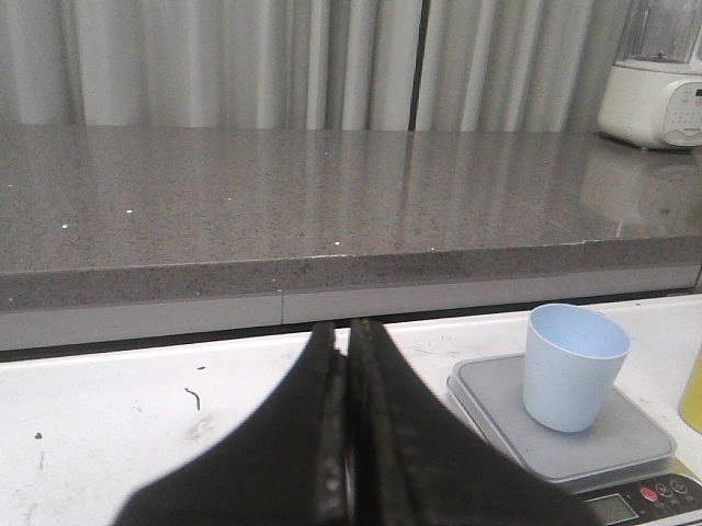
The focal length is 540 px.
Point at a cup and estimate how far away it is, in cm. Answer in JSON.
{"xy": [578, 339], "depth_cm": 44.9}
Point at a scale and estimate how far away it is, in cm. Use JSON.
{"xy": [620, 465], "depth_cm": 41.2}
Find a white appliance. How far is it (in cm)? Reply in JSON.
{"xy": [652, 103], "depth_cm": 115.1}
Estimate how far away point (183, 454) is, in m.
0.438
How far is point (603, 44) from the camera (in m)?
1.325
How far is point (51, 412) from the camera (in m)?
0.471
